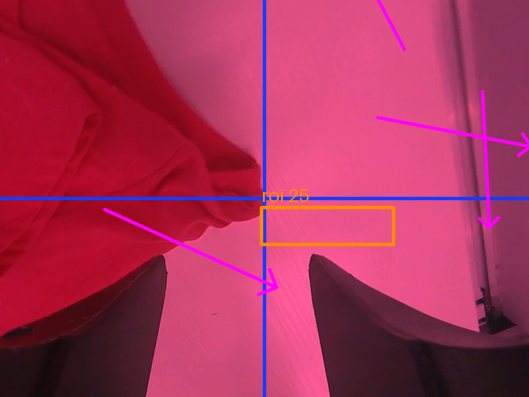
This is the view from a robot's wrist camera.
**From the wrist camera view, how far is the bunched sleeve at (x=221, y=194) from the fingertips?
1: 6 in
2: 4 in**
2

